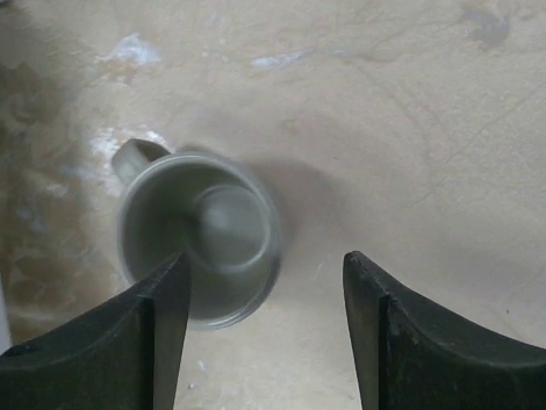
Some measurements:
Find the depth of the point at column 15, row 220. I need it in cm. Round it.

24 cm or so.

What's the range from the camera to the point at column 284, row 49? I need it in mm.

The camera is 212 mm from the point at column 284, row 49.

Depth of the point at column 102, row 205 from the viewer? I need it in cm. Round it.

It's about 23 cm away.

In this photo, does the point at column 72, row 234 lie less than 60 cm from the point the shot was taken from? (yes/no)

yes

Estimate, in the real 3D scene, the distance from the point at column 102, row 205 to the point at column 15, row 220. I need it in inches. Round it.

It comes to 2 in.

